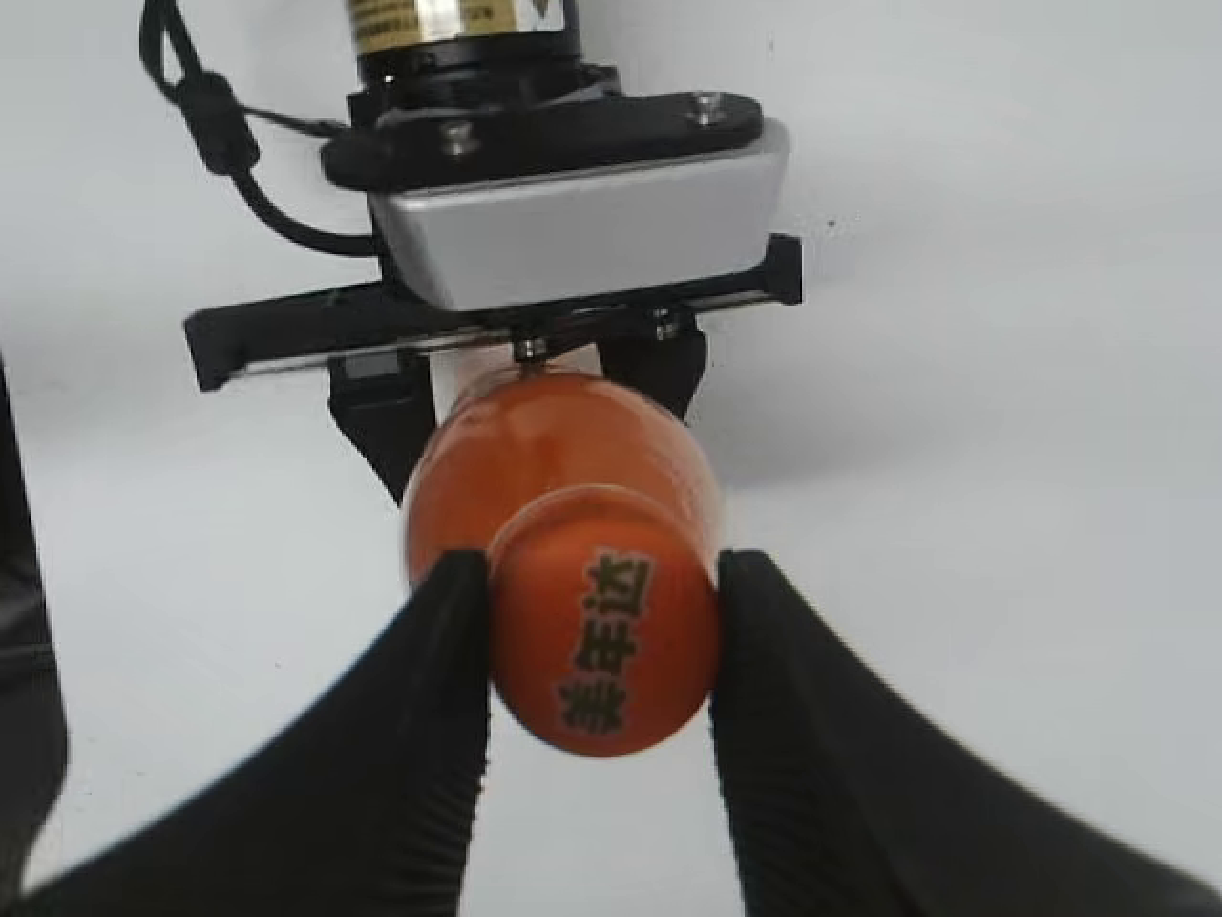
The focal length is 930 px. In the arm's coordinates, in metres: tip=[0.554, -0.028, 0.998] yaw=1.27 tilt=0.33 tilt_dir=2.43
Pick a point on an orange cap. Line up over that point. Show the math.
Orange cap: at (606, 644)
Going straight down, the gripper lands at: (606, 621)
Error right in the picture ~ -0.002 m
Error up in the picture ~ 0.003 m
Picture right, in the arm's axes = (cos(yaw), sin(yaw)) = (cos(1.27), sin(1.27)) = (0.296, 0.955)
Picture up, in the arm's axes = (-sin(yaw), cos(yaw)) = (-0.955, 0.296)
Move = error right * picture right + error up * picture up = -0.002 * (0.296, 0.955) + 0.003 * (-0.955, 0.296) = (-0.003, -0.001) m
Goal = tip + move = (0.554, -0.028) + (-0.003, -0.001) = (0.551, -0.029) m
Distance to move = sqrt((-0.003)**2 + (-0.001)**2) = 0.003 m
Lined up before moving (within 0.02 m)? 0.003 < 0.02, so yes
